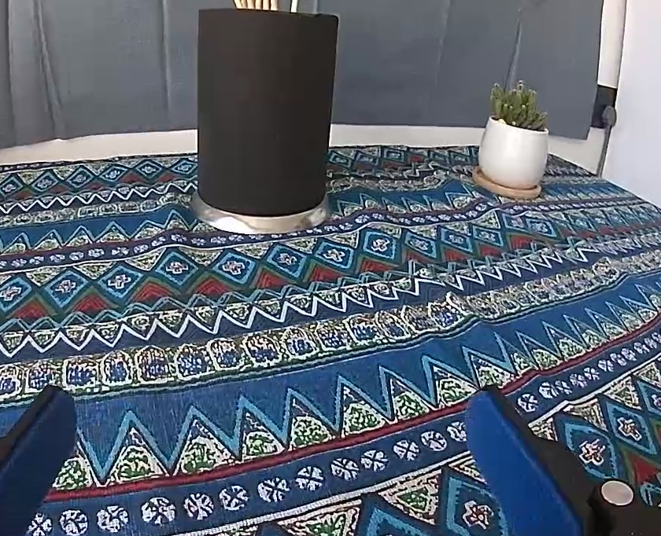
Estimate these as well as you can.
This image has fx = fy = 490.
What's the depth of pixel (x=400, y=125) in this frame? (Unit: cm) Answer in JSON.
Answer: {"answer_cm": 70.9}
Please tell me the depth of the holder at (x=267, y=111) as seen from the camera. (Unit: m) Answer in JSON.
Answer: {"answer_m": 0.325}
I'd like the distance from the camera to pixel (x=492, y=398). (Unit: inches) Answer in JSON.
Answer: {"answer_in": 4.2}
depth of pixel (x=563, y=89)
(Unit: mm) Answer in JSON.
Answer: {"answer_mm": 790}
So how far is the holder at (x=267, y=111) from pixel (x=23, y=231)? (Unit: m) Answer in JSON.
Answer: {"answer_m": 0.213}
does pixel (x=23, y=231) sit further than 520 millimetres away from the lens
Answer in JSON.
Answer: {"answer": false}
